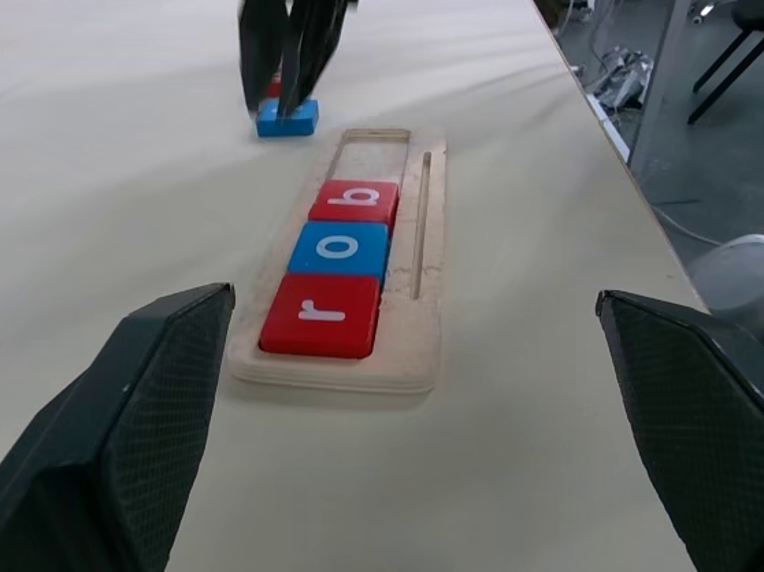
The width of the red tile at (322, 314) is 0.029 meters.
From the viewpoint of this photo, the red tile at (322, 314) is 0.146 meters away.
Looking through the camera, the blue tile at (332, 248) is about 0.171 meters away.
